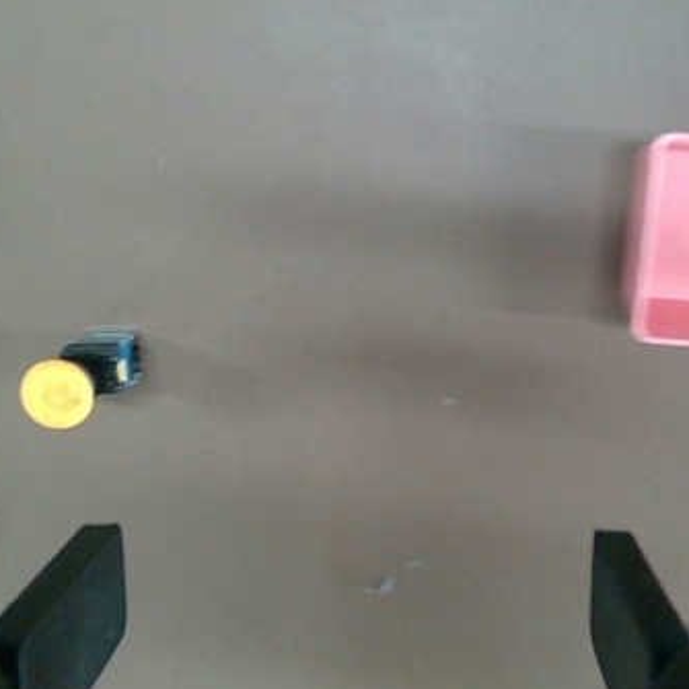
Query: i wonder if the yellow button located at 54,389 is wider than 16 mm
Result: Yes.
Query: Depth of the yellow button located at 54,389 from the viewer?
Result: Along the camera's viewing axis, the yellow button located at 54,389 is 16.9 in out.
